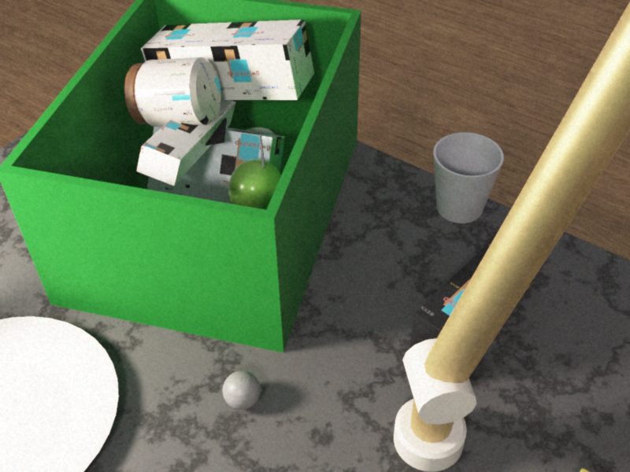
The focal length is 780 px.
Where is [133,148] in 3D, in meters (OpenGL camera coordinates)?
(-0.255, 0.123, -1.095)

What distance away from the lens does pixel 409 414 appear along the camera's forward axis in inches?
32.00

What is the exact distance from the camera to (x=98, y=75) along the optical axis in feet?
3.151

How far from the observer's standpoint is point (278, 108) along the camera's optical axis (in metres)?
1.158

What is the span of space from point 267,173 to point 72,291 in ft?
0.894

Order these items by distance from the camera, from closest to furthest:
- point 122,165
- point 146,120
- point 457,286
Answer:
point 457,286, point 146,120, point 122,165

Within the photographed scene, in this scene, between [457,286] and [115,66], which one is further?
[115,66]

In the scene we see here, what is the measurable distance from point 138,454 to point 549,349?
18.77 inches

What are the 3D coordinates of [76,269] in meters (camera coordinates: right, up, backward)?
(-0.274, -0.038, -0.898)

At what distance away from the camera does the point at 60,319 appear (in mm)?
950

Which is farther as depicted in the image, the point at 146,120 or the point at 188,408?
the point at 146,120

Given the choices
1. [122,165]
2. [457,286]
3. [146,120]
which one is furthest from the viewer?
[122,165]

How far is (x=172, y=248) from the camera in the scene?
0.826 m

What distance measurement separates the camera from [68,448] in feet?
2.686

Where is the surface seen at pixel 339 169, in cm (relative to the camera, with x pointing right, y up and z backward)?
(3.4, 9.1, -107.2)

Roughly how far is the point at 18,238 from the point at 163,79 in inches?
12.22

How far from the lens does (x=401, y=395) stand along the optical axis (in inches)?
34.23

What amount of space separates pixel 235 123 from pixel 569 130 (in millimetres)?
736

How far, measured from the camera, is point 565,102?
2.774m

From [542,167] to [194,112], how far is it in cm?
49.3

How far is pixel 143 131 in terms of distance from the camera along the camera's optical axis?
1.119 metres

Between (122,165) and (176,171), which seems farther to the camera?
(122,165)

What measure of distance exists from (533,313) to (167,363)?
44.1cm
